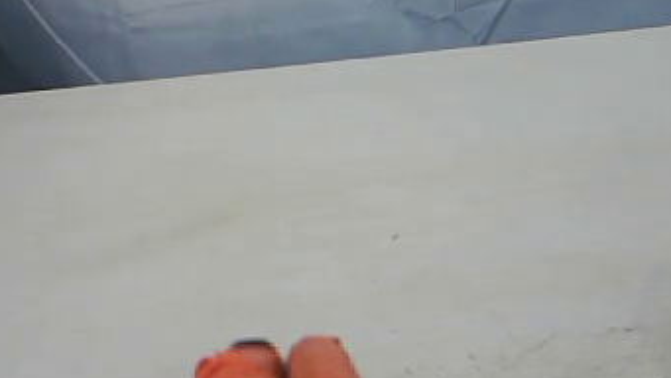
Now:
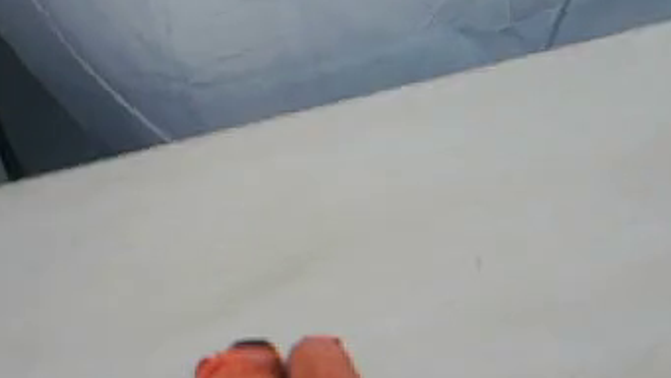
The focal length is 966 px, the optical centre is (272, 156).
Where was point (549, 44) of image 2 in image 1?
[488, 38]
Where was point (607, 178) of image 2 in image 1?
[528, 172]
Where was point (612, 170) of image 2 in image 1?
[534, 166]
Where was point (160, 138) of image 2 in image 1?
[90, 78]
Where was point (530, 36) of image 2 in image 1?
[469, 28]
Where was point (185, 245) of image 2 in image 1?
[106, 186]
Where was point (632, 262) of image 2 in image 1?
[543, 255]
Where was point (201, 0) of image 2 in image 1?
out of view
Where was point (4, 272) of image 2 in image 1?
out of view
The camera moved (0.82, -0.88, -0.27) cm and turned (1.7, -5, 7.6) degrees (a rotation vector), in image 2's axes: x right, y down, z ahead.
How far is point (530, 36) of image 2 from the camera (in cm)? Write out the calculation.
Same point in image 1: (469, 28)
Lens distortion: small
Corrected for the turn = (469, 28) rotated by (-1.7, 5, -7.6) degrees = (540, 24)
Disparity in y = 24 − 36 = -12 px
Pixels from centre = 24 − 156 = -132 px
Depth = (focal length × move down − pixels from centre × move ahead) / disparity = (966 × (-0.88) − (-132) × (-0.27)) / (-12) = (-850.08 − 35.64) / (-12) = -885.72 / (-12) = 73.8 cm
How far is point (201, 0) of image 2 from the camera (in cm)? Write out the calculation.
Same point in image 1: out of view, so can't triangulate
Depth by eye ≈ 72.6 cm
